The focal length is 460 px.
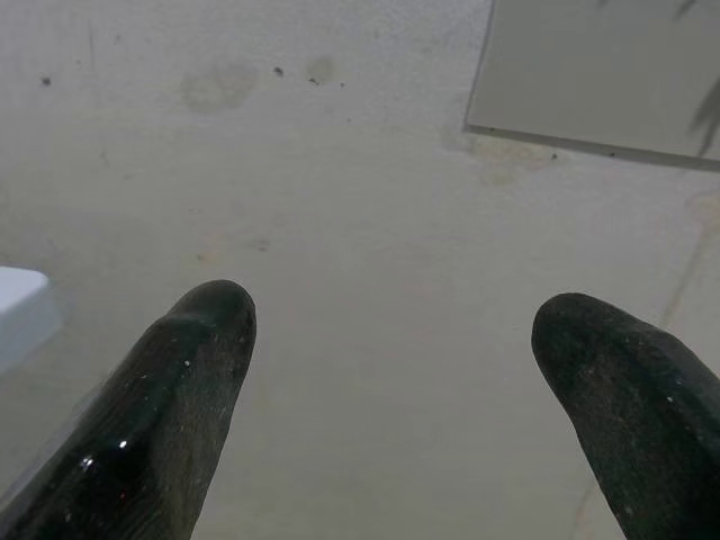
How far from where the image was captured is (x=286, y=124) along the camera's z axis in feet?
1.53

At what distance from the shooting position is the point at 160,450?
0.198ft

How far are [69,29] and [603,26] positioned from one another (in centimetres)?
50.2

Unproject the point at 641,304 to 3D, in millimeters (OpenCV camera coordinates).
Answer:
(313, 37, 517)

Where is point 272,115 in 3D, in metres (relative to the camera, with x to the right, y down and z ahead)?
(-0.094, -0.158, 0.463)

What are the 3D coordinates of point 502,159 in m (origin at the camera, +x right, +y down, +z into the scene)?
(0.137, -0.112, 0.458)

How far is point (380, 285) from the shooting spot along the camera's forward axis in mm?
533

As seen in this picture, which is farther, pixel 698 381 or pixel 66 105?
pixel 66 105

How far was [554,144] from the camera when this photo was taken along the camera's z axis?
1.466 ft

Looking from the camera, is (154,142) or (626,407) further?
(154,142)

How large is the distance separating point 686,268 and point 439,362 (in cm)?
29.2

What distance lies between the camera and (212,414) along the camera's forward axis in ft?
0.25

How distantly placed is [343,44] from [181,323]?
41.6 cm

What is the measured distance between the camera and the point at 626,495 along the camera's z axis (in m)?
0.07

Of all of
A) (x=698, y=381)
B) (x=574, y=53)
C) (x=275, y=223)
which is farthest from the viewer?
(x=275, y=223)

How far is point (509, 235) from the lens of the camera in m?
0.49

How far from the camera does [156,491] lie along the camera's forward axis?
61 millimetres

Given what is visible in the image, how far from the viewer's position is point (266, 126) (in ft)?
1.53

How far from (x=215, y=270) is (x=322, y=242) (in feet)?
0.45

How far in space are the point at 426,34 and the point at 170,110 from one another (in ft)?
0.88

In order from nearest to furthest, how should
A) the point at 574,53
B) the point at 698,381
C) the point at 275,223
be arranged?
the point at 698,381
the point at 574,53
the point at 275,223

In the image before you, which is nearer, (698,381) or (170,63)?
(698,381)
